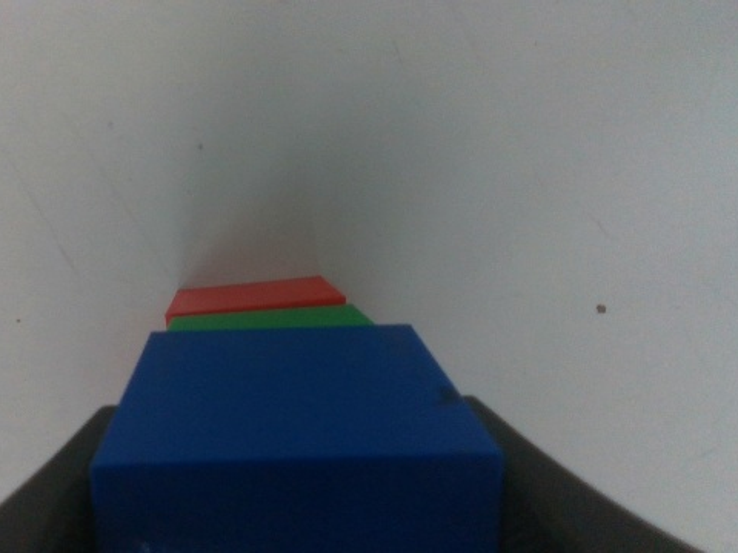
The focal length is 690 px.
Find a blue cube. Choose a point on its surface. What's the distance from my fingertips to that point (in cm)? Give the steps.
Where the fingertips would meet: pixel (296, 447), depth ≈ 11.9 cm
Blue cube: pixel (292, 430), depth ≈ 10.2 cm
Forward = object depth − fingertip depth = 10.2 − 11.9 = -1.7 cm
Right of the fingertips ≈ -0.1 cm
Down from the fingertips ≈ -0.6 cm
Total distance = √(forward² + right² + down²) = √((-1.7)² + (-0.1)² + (-0.6)²) = 1.8 cm
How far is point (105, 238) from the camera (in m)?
0.227
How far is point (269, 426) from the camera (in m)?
0.104
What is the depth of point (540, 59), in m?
0.231
